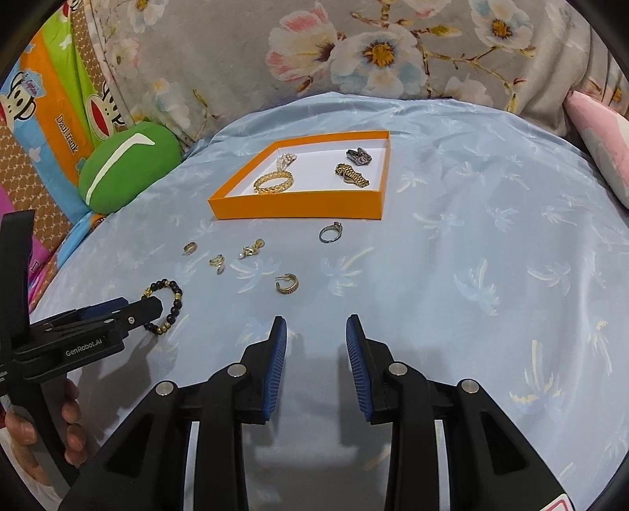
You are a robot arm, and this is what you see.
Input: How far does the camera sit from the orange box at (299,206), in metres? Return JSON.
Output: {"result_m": 0.243}
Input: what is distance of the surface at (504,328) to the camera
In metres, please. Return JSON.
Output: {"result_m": 0.120}
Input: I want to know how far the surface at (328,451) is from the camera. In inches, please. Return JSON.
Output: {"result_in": 3.9}
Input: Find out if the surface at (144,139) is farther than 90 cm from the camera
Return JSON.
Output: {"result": false}
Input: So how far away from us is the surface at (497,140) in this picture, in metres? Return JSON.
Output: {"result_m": 0.308}
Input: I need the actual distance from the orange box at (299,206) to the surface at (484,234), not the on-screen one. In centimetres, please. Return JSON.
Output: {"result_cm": 18.3}
